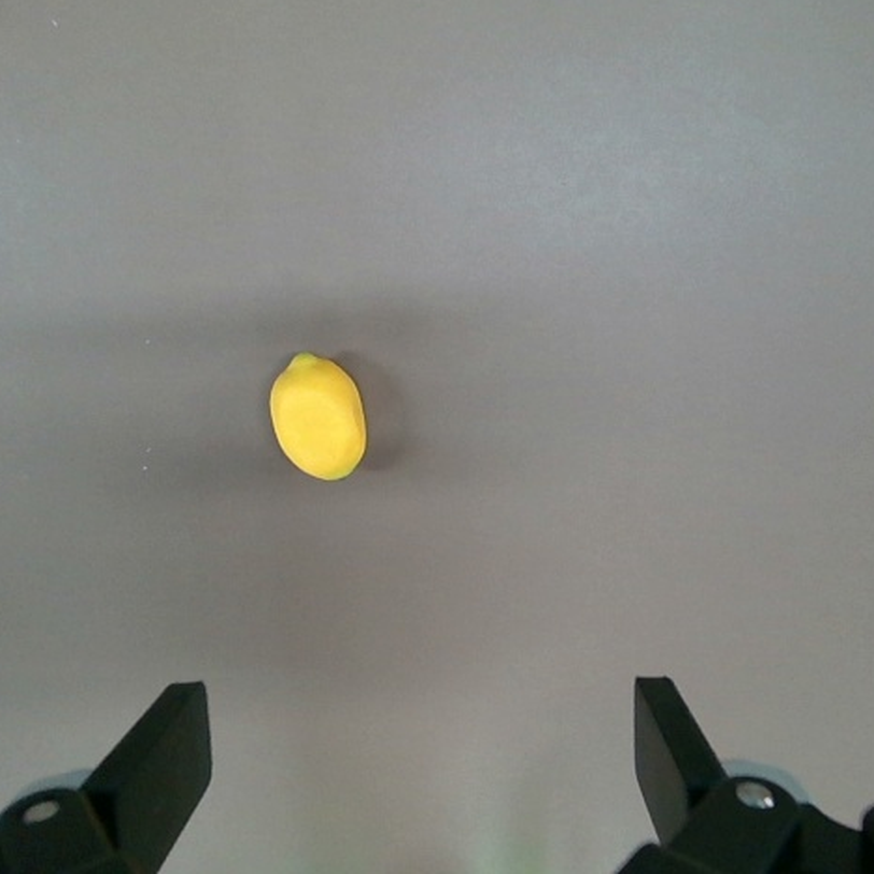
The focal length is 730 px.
Q1. Up or down, and how much, to bring the fingers in line with the lemon at column 318, row 415 in the wrist camera picture in centimeters? Round it. Leave out the unit. Positive means down.
A1. -3

Q2. Sideways distance, fingertips to the lemon at column 318, row 415 in centimeters? Round it. Leave out the unit. Positive means right.
A2. -9

Q3. What's the camera depth reading for the lemon at column 318, row 415 in centimeters? Round it. Leave out the unit.
A3. 48

